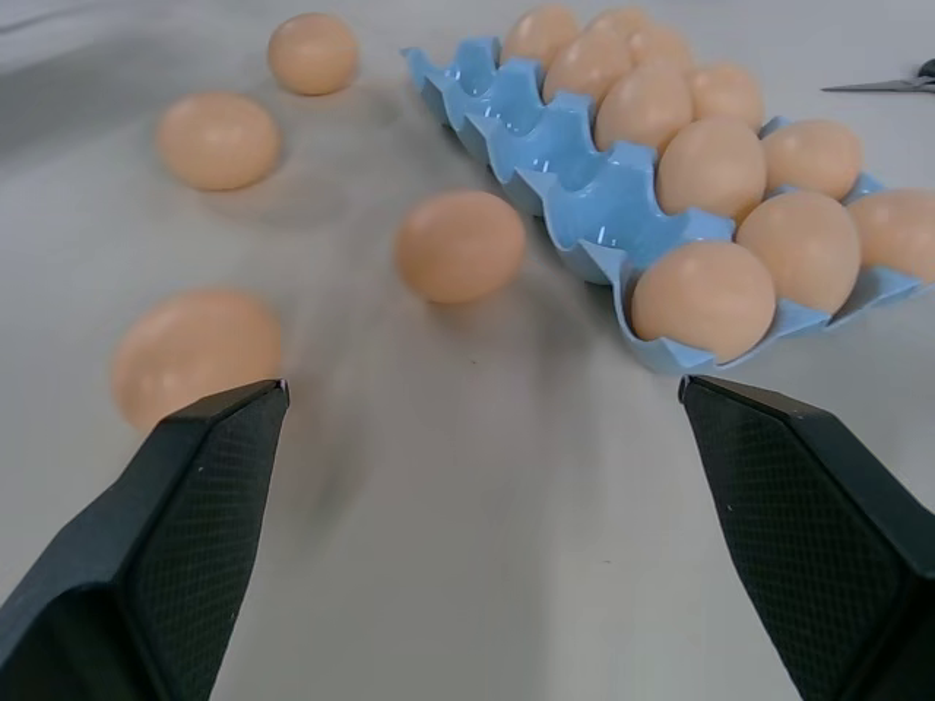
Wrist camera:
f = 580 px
Would the egg @ (706, 298) go between two walls 2 cm apart?
A. Yes
B. No
B

For this image, determine the depth of the egg @ (706, 298).
A. 18.6 cm
B. 11.3 cm
A

